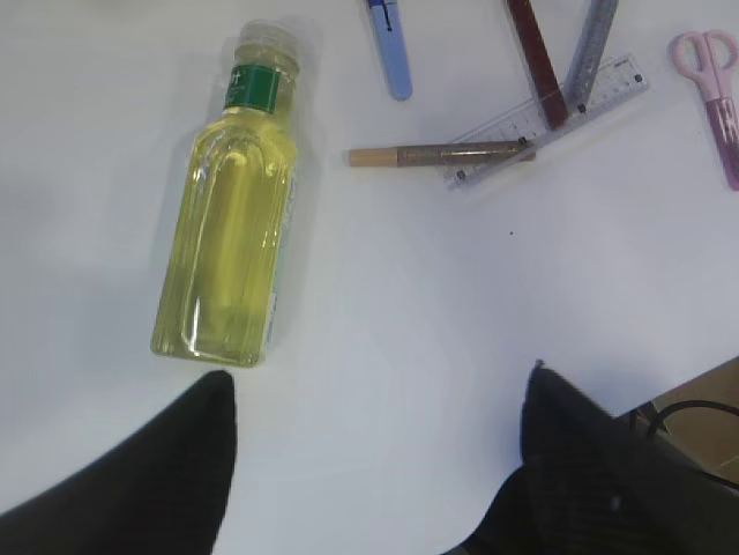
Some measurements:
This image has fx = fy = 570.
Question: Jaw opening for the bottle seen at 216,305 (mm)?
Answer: Probably around 58 millimeters.

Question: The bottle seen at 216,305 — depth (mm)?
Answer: 306 millimeters.

